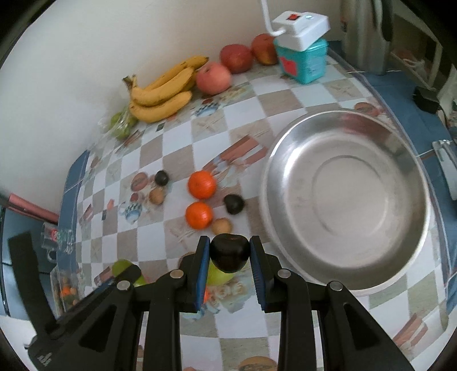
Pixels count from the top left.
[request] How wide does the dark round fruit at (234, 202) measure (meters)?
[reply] 0.024 m
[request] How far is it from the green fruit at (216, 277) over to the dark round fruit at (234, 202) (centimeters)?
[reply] 9.2 cm
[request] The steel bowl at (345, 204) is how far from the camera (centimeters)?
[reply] 18.3 cm
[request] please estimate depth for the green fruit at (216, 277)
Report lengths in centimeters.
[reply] 18.3 cm
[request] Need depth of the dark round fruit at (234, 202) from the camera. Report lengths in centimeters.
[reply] 21.5 cm
